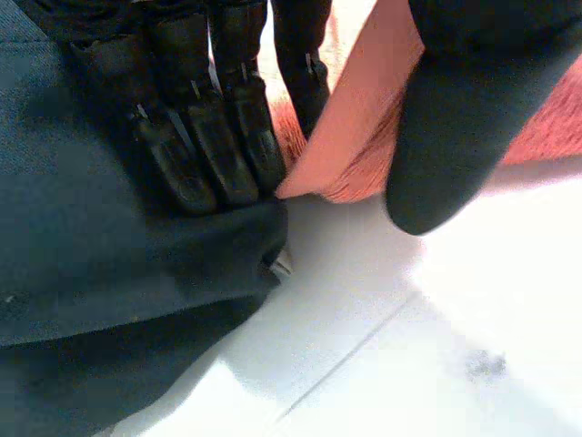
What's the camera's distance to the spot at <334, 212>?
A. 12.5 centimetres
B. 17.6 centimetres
B
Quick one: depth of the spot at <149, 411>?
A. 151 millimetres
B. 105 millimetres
A
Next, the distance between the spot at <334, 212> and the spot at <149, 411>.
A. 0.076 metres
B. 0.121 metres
B
